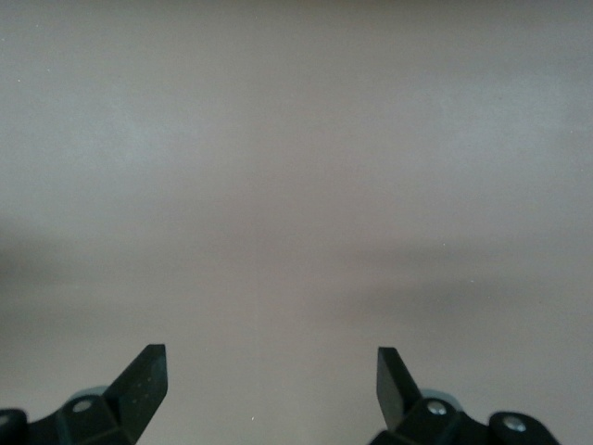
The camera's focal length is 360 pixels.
Query: Compute the norm of the vector from pixel [127, 170] to pixel [240, 166]. (in inches) No need to be exact. Tell me briefly.
Result: 7 inches or so.
Query: Need depth of pixel [253, 264] from the camera. (in inches) No need to be exact. Tell me briefly.
Result: That's 22 inches.
Query: Distance of pixel [113, 75] relative to pixel [326, 282] in inches? No need to be exact. Tell me briefly.
Result: My estimate is 17 inches.
Query: Along the viewing direction, how far away is pixel [326, 282] in inches? No need to be exact. Tell me briefly.
Result: About 22 inches from the camera.
